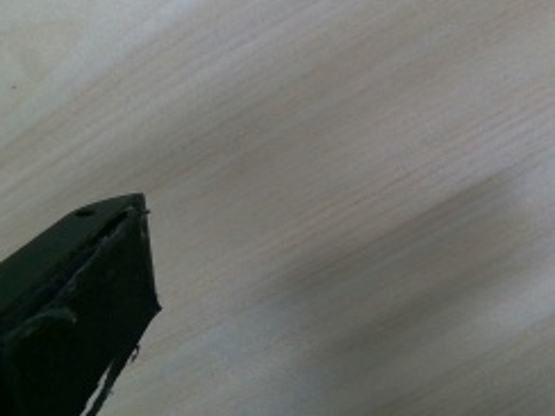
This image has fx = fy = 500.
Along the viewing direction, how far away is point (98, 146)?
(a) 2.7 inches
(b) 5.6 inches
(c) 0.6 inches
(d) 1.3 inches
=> b
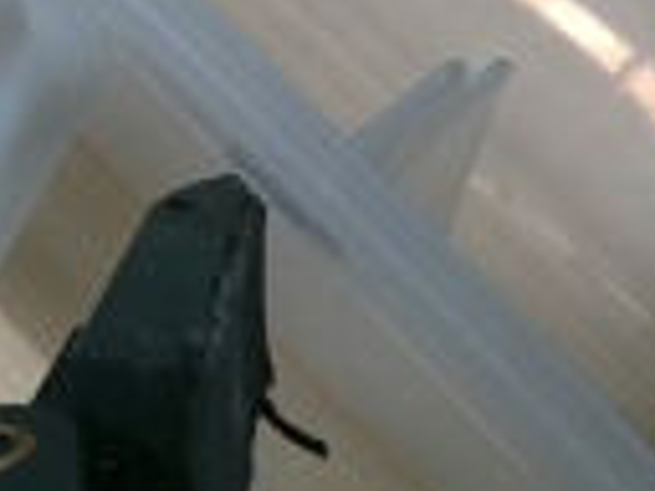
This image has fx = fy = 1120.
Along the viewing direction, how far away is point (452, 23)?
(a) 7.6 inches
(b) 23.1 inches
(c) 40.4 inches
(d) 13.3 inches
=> a
